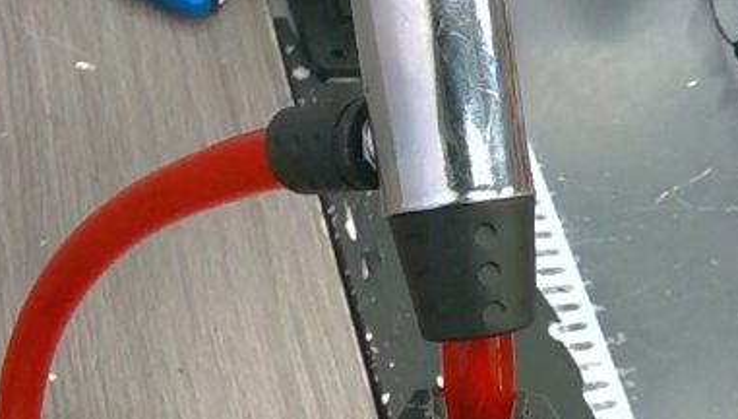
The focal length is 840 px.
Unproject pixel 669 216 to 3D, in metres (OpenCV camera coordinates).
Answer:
(0.178, 0.003, 0.482)

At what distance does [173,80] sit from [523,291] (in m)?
0.342

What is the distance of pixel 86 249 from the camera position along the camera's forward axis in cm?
21.9

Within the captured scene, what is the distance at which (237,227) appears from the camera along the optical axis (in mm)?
406

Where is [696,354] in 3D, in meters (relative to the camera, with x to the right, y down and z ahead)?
(0.179, 0.078, 0.434)

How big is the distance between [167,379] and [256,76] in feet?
0.566

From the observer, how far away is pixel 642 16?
0.575m

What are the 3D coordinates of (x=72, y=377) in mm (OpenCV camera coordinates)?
(-118, 68, 350)

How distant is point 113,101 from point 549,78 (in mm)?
249

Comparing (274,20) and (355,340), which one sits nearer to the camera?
(355,340)

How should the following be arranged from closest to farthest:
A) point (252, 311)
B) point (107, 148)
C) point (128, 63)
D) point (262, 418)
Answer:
1. point (262, 418)
2. point (252, 311)
3. point (107, 148)
4. point (128, 63)

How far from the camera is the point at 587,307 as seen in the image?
432 millimetres

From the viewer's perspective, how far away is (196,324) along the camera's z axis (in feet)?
1.230

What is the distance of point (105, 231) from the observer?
0.211m

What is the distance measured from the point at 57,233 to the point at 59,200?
1.7cm

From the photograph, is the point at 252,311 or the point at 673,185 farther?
the point at 673,185

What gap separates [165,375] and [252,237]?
0.079 meters

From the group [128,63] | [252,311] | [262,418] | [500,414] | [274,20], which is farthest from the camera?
[274,20]

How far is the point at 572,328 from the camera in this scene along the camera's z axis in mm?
422

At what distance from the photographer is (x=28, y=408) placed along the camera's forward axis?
0.244m

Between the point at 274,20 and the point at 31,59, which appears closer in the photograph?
the point at 31,59

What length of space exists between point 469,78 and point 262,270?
0.282 meters

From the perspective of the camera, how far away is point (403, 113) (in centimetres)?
12.8
